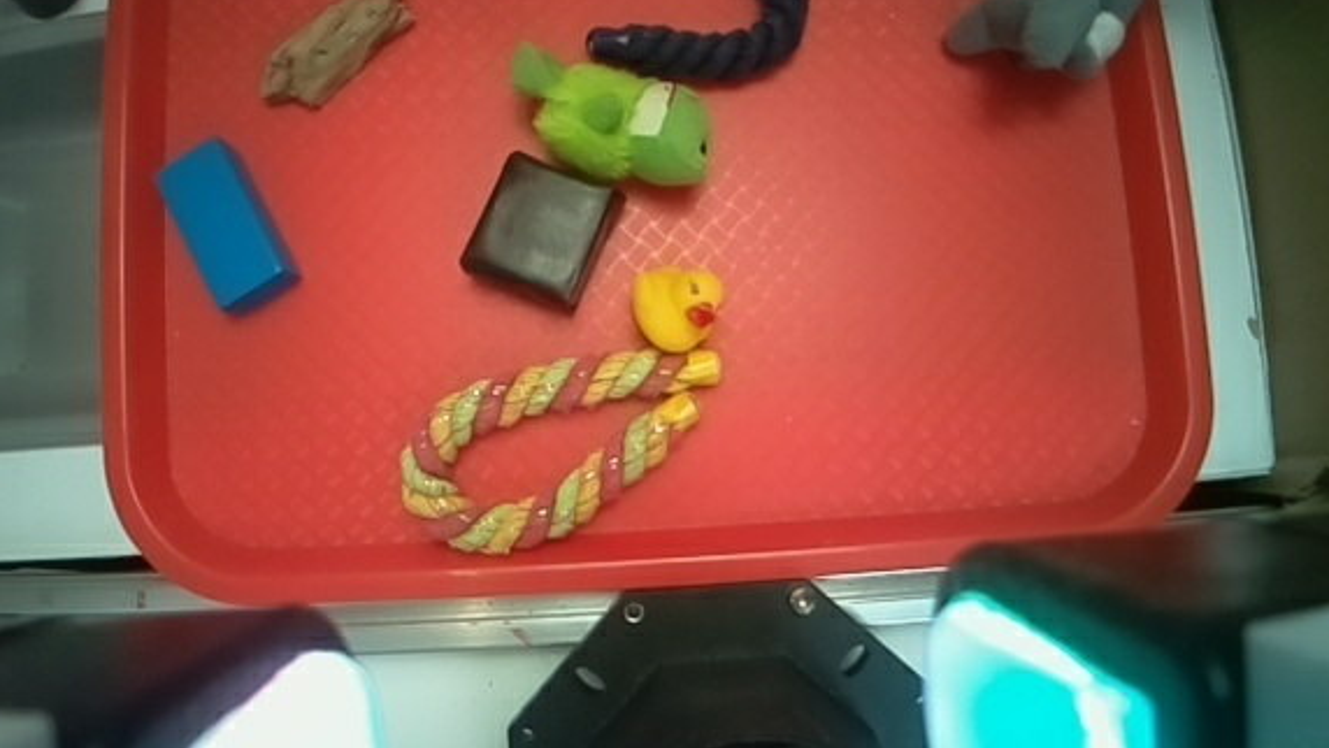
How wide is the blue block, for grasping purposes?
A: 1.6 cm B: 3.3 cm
B: 3.3 cm
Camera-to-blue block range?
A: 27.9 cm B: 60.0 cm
A: 27.9 cm
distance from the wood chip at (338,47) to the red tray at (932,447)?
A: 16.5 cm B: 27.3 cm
B: 27.3 cm
